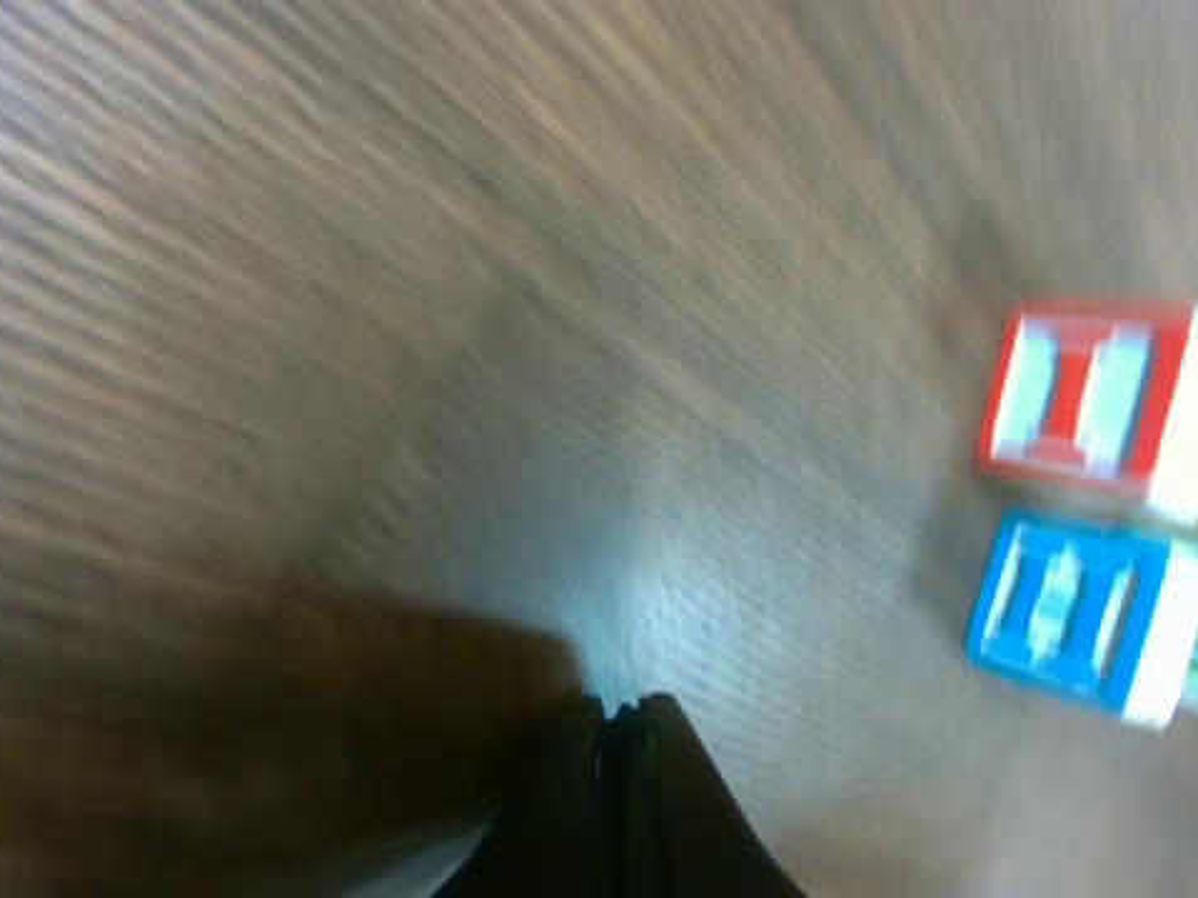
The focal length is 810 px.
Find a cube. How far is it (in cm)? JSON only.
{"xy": [1111, 390], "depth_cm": 13.3}
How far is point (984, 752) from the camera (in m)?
0.175
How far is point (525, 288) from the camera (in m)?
0.083
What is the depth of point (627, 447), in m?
0.095
